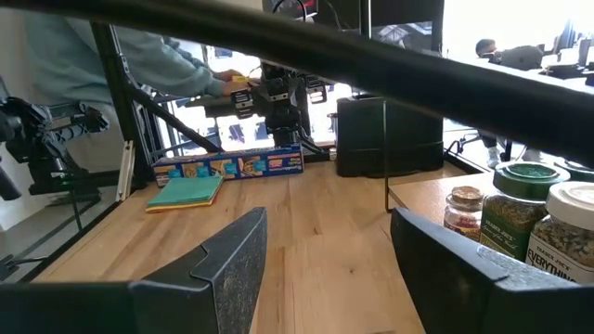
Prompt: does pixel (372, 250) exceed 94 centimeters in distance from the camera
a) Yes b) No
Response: b

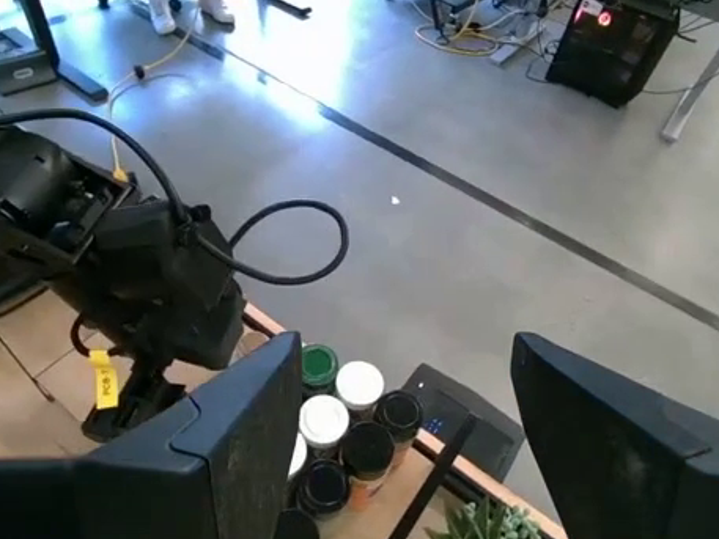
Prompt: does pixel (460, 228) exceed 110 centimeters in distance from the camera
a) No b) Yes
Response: b

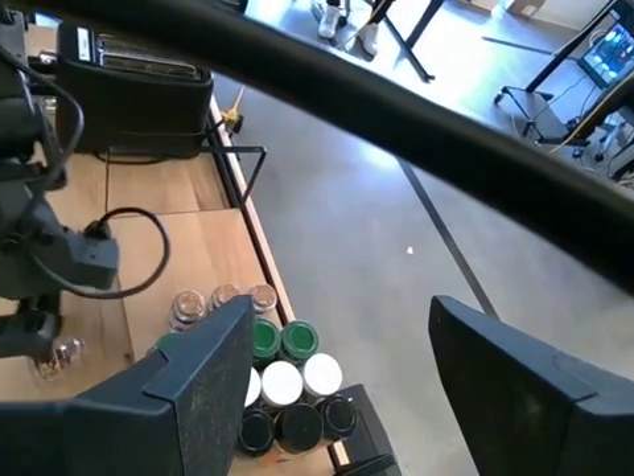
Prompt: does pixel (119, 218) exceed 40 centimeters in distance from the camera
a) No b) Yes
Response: b

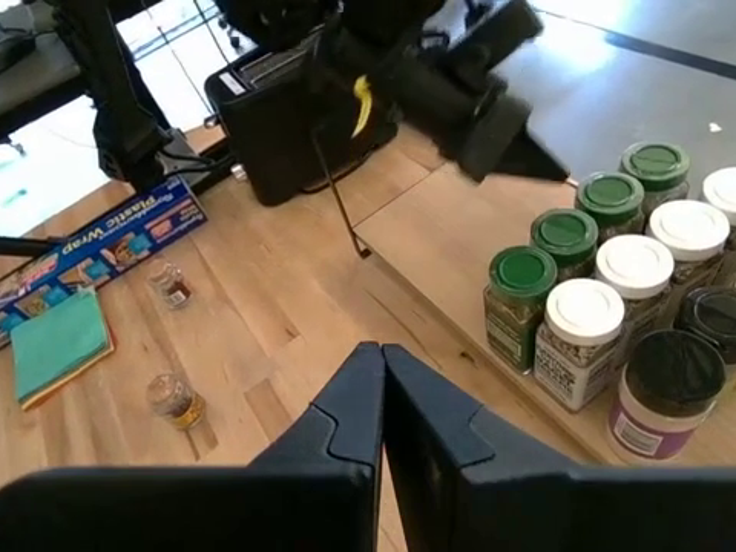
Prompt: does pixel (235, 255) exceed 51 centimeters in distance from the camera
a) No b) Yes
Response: b

